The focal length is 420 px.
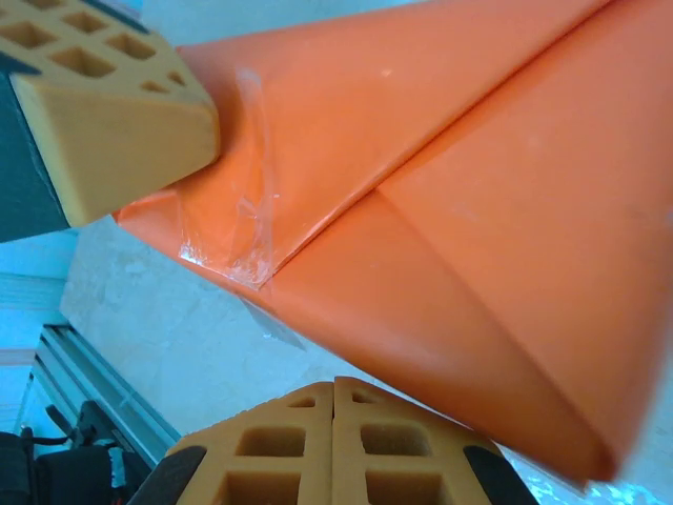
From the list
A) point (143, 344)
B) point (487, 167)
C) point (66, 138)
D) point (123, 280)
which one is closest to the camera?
point (487, 167)

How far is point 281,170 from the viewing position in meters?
0.091

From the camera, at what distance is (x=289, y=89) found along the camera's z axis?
94 millimetres

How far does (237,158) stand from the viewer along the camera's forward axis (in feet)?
0.337

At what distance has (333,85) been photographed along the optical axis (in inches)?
3.38

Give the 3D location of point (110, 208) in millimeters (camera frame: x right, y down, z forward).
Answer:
(-53, -10, 98)

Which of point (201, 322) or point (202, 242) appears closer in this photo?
point (202, 242)

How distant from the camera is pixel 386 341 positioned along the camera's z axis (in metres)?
0.069

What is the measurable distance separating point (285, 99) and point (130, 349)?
42.0 cm

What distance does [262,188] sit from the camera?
95 mm

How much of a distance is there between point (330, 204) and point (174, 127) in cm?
4.5

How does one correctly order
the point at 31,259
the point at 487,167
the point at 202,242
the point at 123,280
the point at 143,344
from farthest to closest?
1. the point at 31,259
2. the point at 123,280
3. the point at 143,344
4. the point at 202,242
5. the point at 487,167

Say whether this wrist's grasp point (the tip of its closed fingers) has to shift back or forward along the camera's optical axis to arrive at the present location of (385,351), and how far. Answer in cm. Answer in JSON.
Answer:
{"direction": "back", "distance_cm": 2.5}

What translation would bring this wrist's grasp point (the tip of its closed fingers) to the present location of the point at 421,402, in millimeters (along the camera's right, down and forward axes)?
(15, -7, -21)

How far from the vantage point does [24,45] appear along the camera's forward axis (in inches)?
3.55

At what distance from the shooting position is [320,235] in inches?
3.18

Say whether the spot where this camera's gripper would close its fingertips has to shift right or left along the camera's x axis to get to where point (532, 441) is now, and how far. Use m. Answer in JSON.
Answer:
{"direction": "right", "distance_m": 0.025}

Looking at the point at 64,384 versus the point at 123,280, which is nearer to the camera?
the point at 123,280

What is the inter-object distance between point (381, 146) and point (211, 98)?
0.203ft

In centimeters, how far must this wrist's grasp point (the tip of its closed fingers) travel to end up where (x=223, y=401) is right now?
26.2

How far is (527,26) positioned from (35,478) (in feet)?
1.480

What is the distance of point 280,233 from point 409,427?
0.149ft

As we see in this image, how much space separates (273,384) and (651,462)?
0.700 ft

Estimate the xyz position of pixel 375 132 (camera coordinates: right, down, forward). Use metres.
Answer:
(0.008, -0.021, 0.075)

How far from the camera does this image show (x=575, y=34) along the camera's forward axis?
57mm

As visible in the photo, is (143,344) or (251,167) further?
(143,344)

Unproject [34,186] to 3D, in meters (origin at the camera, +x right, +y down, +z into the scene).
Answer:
(-0.067, -0.014, 0.091)
